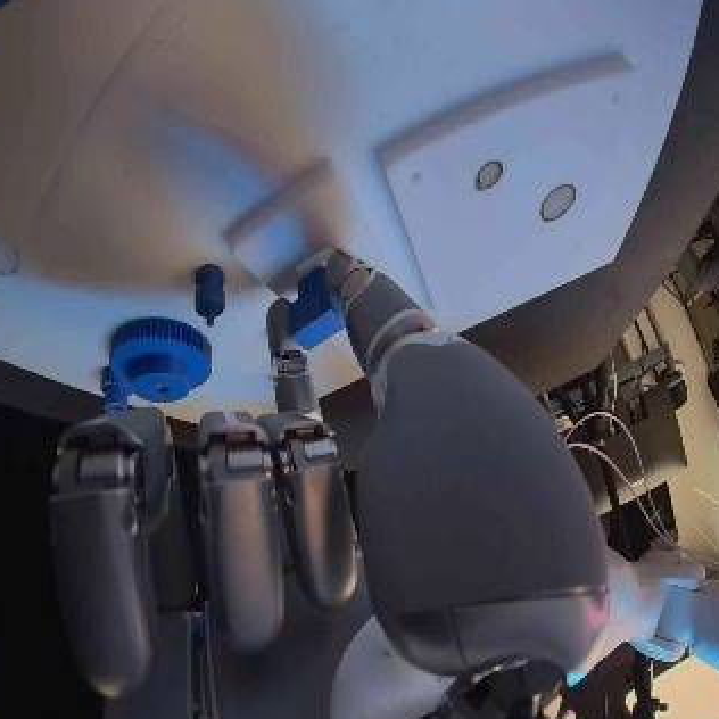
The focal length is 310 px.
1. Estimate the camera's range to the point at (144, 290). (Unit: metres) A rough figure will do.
0.12 meters
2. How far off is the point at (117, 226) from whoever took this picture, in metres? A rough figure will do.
0.09 meters
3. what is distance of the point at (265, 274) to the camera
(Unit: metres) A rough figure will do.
0.13 meters
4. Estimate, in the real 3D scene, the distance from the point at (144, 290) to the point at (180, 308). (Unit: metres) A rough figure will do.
0.02 meters
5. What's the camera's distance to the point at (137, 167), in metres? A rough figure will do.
0.08 meters
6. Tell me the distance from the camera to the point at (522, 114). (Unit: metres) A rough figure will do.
0.09 meters
